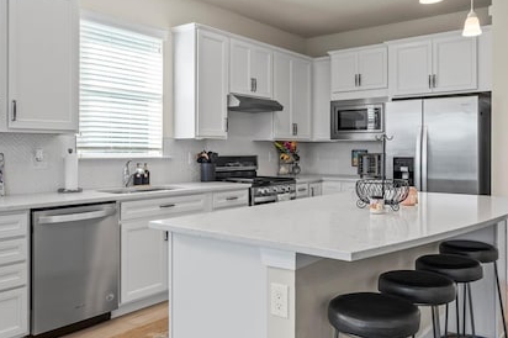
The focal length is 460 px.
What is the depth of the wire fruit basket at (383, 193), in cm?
248.0
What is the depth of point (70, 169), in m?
3.500
